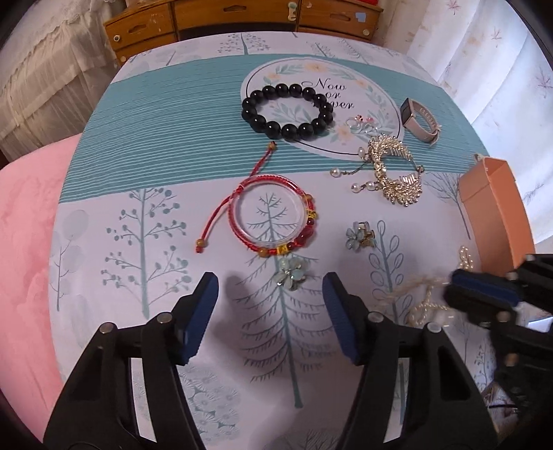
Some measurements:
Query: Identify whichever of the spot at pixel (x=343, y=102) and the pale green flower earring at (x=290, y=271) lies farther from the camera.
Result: The spot at pixel (x=343, y=102)
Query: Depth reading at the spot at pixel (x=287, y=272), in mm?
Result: Roughly 140 mm
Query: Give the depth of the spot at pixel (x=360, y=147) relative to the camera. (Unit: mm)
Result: Roughly 179 mm
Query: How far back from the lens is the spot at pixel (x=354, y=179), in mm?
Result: Roughly 172 mm
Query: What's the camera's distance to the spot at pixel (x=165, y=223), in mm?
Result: Roughly 150 mm
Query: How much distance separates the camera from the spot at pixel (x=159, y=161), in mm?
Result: Roughly 171 mm
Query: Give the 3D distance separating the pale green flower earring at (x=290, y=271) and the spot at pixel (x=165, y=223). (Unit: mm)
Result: Roughly 100 mm
